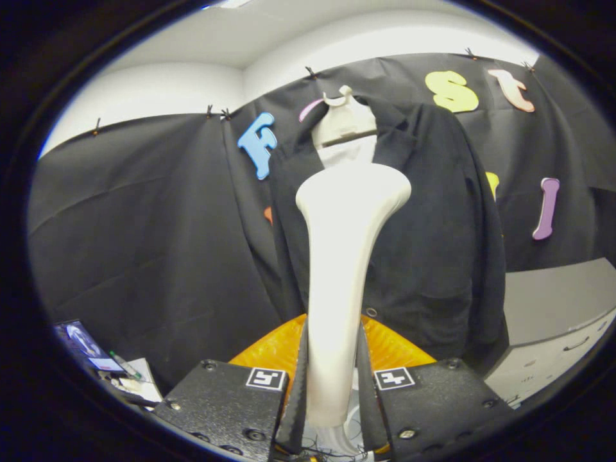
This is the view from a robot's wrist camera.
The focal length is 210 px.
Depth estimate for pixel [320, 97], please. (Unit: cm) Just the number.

74.9

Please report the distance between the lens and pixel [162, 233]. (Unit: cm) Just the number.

76.2

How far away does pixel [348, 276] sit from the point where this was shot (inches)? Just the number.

4.6

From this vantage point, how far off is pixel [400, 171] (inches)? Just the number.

11.4

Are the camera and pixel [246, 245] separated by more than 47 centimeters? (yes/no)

yes

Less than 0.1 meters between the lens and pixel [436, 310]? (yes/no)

no

